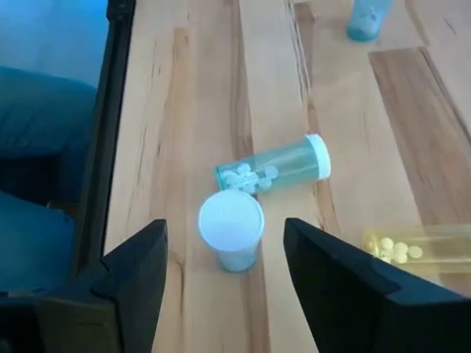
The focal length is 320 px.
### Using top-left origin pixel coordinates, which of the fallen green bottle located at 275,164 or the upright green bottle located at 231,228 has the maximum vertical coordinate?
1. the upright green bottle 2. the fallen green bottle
1

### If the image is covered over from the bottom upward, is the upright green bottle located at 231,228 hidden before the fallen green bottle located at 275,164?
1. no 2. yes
2

